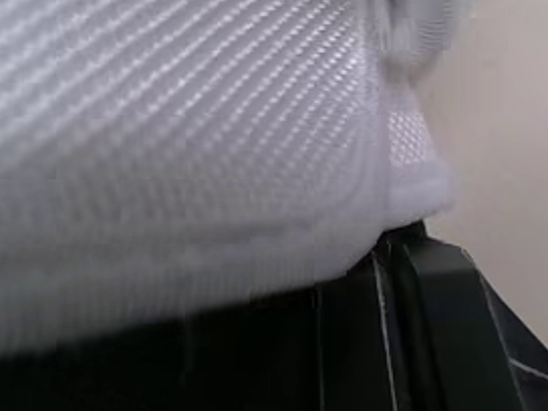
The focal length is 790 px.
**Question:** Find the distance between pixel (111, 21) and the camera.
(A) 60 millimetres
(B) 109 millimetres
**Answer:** (A)

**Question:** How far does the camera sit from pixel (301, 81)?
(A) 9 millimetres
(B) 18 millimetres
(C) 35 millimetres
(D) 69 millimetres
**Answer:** (D)

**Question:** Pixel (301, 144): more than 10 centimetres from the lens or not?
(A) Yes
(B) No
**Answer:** (B)

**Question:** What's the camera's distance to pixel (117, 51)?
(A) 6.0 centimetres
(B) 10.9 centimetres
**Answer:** (A)

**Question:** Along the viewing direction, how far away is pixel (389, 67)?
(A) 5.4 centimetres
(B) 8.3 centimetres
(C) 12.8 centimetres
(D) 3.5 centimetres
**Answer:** (B)

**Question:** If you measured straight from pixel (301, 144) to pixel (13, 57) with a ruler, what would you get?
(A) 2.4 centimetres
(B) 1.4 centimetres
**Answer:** (A)

